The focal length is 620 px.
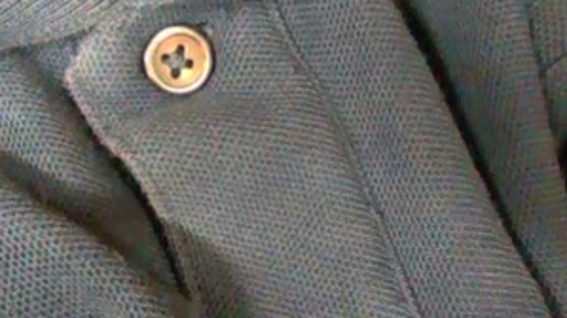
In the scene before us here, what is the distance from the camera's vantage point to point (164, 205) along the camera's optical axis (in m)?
0.107

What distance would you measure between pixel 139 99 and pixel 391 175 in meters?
0.048

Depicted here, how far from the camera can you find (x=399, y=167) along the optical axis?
117mm

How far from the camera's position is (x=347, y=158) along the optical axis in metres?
0.116

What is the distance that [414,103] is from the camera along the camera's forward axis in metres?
0.120

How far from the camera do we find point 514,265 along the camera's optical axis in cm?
11.6

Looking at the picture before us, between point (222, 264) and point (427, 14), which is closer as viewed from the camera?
point (222, 264)

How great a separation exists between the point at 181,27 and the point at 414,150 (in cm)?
4.8

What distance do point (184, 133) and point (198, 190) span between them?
11mm

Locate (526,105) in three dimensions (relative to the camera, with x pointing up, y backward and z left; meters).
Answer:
(0.010, -0.127, -0.047)

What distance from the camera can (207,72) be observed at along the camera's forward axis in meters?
0.114

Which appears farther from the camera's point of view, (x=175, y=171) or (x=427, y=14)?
(x=427, y=14)

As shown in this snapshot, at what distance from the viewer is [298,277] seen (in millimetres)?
109

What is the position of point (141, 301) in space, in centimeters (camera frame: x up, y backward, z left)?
(-2.2, -9.2, 2.2)

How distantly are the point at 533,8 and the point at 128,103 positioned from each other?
8.3cm

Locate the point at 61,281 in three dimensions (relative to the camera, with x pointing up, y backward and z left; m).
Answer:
(-0.019, -0.092, 0.035)

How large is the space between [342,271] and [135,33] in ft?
0.185

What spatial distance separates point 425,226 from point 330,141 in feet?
0.076

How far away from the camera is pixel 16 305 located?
0.090 meters

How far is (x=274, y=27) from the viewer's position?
0.119 m
